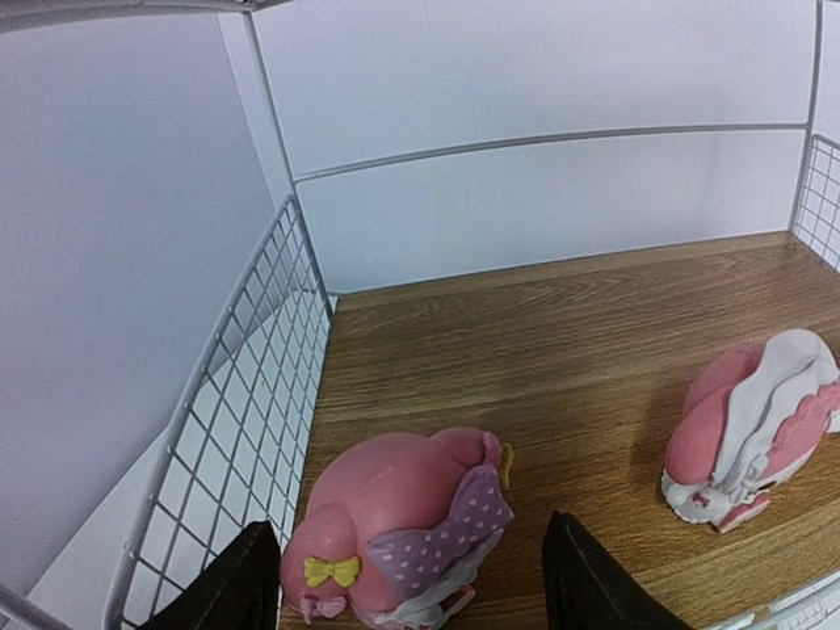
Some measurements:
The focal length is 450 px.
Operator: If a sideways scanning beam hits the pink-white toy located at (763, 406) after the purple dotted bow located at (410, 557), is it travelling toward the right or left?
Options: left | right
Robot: right
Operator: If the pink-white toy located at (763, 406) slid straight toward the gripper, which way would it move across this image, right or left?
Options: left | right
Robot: left
